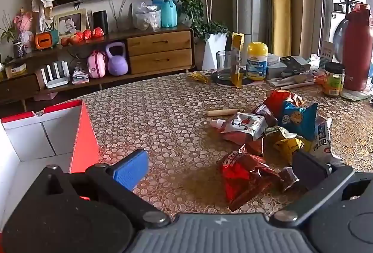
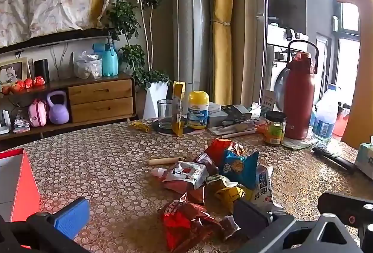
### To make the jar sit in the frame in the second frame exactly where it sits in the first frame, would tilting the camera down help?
Yes.

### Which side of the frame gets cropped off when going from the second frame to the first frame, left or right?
Right.

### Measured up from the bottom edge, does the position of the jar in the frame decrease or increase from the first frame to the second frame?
Decrease.

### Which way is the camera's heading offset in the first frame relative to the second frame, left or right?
Left.

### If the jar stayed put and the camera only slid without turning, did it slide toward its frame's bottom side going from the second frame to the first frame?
Yes.

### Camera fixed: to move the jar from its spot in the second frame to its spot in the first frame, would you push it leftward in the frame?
No.

